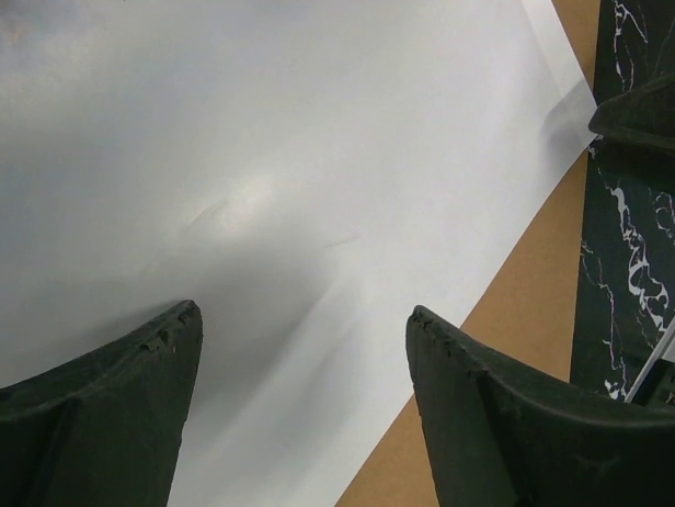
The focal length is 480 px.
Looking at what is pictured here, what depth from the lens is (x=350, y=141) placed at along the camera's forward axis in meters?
0.17

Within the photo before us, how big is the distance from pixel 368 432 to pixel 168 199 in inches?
5.17

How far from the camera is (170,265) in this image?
0.14 m

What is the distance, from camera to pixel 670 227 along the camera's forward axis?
0.34 metres

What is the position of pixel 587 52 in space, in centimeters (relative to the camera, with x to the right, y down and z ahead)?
(12.8, -10.3, 24.8)

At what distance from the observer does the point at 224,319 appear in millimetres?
157

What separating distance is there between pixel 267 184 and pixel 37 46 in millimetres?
74

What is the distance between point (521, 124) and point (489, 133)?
0.02 metres

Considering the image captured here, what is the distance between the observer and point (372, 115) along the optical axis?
0.18 metres

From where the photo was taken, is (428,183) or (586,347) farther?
(586,347)

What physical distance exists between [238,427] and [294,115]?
0.365ft

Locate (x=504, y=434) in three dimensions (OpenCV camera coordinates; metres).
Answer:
(0.027, 0.029, 0.077)

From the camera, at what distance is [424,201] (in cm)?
20.0

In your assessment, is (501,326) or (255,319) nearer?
(255,319)

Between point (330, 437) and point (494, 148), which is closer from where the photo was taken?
point (330, 437)

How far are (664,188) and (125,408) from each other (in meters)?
0.27

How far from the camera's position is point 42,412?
61mm

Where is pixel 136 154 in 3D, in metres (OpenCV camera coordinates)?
(-0.058, -0.029, 0.133)

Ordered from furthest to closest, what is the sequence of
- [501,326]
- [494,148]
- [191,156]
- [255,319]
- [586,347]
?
[586,347] → [501,326] → [494,148] → [255,319] → [191,156]

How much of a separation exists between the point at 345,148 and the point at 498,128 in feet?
0.28

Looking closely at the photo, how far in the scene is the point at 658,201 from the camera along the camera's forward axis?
1.063 feet

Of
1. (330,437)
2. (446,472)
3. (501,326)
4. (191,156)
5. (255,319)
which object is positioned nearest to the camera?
(446,472)

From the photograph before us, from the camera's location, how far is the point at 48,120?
0.389ft
